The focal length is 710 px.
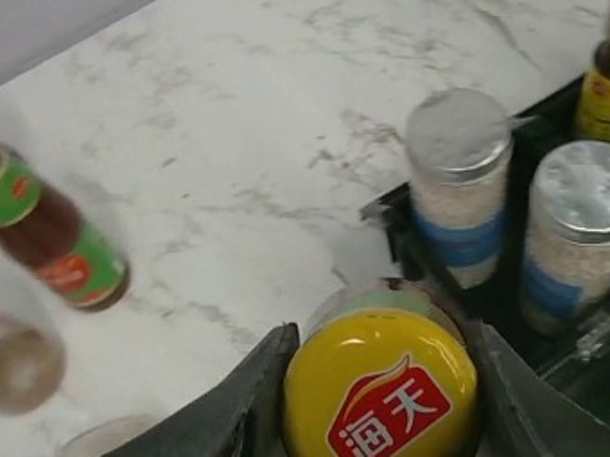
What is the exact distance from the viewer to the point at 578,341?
1.251ft

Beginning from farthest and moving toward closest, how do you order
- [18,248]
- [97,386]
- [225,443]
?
[97,386]
[18,248]
[225,443]

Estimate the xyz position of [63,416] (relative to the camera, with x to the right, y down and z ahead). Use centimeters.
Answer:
(-16.6, 13.1, 50.6)

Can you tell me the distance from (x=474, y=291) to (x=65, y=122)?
38.0cm

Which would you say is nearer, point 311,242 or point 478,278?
point 478,278

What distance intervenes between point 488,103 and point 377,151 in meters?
0.187

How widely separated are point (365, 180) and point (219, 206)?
0.116 m

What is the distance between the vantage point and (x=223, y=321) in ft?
1.704

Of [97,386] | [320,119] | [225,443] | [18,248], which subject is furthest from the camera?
[320,119]

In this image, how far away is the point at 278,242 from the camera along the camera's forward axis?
0.543 meters

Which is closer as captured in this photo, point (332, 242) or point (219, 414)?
point (219, 414)

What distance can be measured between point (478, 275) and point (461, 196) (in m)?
0.106

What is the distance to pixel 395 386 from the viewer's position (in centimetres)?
10.8

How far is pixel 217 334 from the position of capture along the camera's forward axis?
515mm

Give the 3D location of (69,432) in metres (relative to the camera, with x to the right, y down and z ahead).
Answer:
(-0.161, 0.141, 0.500)

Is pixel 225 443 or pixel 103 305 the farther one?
pixel 103 305

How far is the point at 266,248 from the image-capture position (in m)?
0.542

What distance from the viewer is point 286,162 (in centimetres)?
57.7

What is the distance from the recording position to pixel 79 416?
19.85 inches

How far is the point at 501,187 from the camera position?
1.310ft

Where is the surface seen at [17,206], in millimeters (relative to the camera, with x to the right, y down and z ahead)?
(-165, -12, 428)

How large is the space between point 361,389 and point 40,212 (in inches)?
14.76

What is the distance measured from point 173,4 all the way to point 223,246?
267mm
